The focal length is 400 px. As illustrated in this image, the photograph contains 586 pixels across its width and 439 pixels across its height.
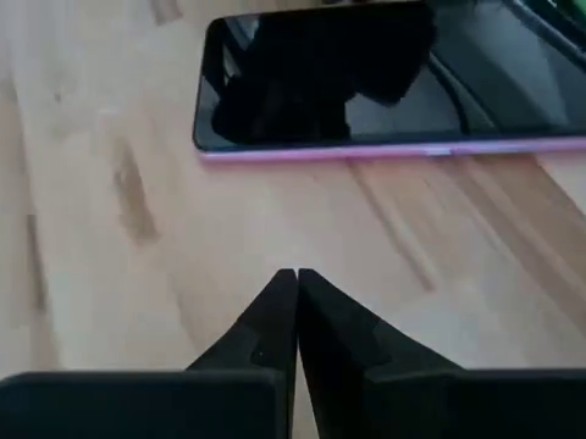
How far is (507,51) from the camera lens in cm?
16.1

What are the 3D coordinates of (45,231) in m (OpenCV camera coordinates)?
(-0.100, 0.005, 0.153)

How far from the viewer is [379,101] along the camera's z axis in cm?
15.7

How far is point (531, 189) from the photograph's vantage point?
14.7 cm

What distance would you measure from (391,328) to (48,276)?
132 millimetres

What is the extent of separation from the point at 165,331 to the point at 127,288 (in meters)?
0.022

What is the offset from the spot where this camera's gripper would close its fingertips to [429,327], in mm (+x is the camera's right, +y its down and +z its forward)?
(41, 15, 20)

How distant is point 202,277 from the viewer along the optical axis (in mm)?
141

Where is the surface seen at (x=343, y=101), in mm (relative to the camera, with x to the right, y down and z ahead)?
(19, -46, 158)

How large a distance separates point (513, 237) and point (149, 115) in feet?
0.501

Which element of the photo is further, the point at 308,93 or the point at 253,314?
the point at 308,93

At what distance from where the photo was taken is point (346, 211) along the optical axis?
0.486 feet

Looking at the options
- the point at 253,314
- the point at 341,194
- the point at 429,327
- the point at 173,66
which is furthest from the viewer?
the point at 173,66

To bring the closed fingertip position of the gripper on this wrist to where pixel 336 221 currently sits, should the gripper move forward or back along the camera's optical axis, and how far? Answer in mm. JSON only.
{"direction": "forward", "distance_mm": 37}

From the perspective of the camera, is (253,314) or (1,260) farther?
(1,260)

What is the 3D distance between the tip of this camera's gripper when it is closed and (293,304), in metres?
0.028

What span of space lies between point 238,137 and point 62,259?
0.273 ft

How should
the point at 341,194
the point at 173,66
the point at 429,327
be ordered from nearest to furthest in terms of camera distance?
the point at 429,327 < the point at 341,194 < the point at 173,66

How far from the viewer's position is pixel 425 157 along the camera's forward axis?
0.155 metres

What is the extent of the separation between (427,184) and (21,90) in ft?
0.643

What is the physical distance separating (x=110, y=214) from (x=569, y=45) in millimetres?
190

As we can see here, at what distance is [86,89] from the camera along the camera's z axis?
0.606 ft

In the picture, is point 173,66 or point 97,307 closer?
point 97,307

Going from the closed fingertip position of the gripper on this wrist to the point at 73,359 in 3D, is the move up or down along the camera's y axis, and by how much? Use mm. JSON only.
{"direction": "down", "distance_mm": 29}

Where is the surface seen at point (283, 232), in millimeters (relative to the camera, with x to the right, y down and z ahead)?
(-4, 5, 146)

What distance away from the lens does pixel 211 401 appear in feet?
0.112

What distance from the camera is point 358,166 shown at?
15.6 cm
